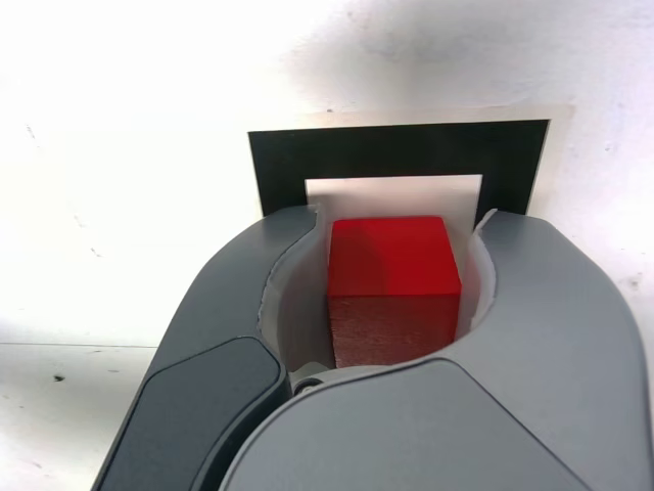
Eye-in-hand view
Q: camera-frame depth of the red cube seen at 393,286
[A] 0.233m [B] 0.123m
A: B
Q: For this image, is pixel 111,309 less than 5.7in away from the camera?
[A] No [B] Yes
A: A
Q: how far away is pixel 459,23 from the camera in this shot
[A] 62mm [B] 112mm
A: B
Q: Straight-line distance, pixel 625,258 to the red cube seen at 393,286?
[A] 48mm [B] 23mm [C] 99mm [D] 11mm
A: C
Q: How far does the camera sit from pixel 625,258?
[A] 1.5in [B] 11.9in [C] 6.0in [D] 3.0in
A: C
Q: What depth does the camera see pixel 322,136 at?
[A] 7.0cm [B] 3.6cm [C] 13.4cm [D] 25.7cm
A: C
